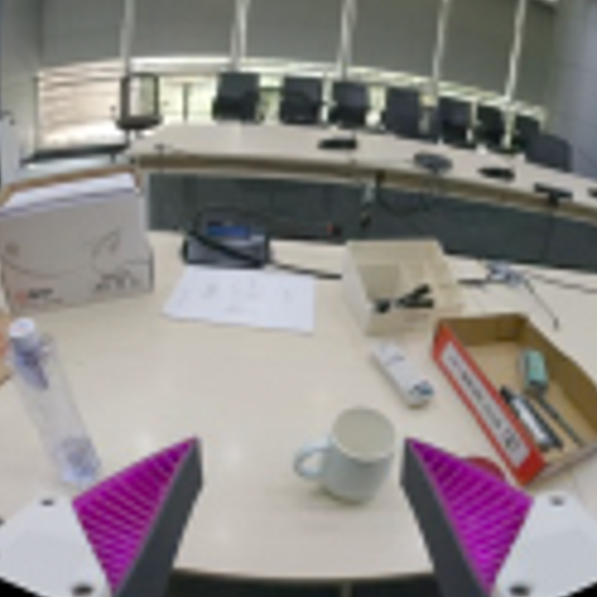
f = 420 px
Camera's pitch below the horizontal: 32°
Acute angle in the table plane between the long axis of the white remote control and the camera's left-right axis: 69°
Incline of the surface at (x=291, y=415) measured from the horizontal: 0°
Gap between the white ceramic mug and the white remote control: 141 millimeters
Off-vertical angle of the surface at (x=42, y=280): 1°
